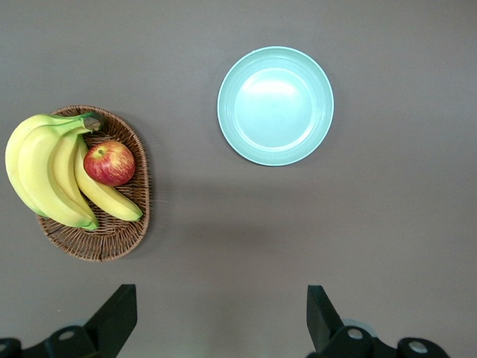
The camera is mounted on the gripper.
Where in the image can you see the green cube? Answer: Can't see any green cube.
Locate a plate with one point. Answer: (x=276, y=105)
